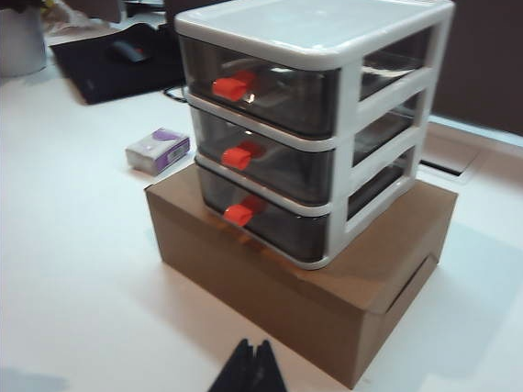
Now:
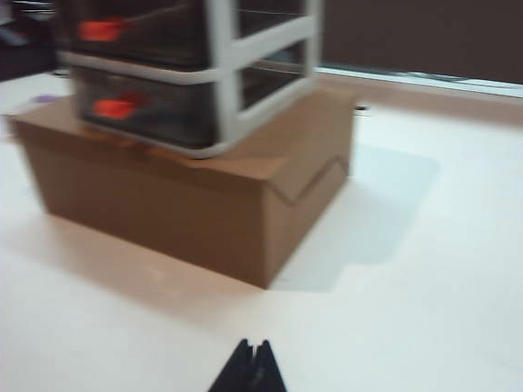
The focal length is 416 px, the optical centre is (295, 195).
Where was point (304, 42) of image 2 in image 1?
[411, 148]
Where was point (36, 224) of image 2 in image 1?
[153, 272]
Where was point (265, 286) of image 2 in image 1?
[351, 387]
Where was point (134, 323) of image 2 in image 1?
out of view
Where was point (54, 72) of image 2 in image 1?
[167, 92]
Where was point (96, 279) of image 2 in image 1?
[201, 345]
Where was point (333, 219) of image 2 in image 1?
[417, 313]
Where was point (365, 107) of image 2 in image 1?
[460, 172]
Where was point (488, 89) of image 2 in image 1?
out of view
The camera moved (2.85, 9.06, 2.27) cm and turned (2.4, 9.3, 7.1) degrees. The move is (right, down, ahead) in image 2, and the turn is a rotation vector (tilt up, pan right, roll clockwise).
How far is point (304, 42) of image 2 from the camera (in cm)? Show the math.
In image 1: (411, 148)
Lens distortion: small
With the camera's turn undone = (411, 148) rotated by (-2.4, -9.3, -7.1) degrees = (335, 157)
Disparity in y = 157 - 42 = 115 px
Pixels from centre = 157 - 195 = -38 px
Depth = (focal length * move down - pixels from centre * move ahead) / disparity = (416 * 9.06 - (-38) * 2.27) / 115 = (3768.96 - (-86.26)) / 115 = 3855.22 / 115 = 33.5 cm
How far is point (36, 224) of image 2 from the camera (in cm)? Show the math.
In image 1: (153, 272)
Lens distortion: small
With the camera's turn undone = (153, 272) rotated by (-2.4, -9.3, -7.1) degrees = (84, 319)
Disparity in y = 319 - 224 = 95 px
Pixels from centre = 319 - 195 = 124 px
Depth = (focal length * move down - pixels from centre * move ahead) / disparity = (416 * 9.06 - 124 * 2.27) / 95 = (3768.96 - 281.48) / 95 = 3487.48 / 95 = 36.7 cm
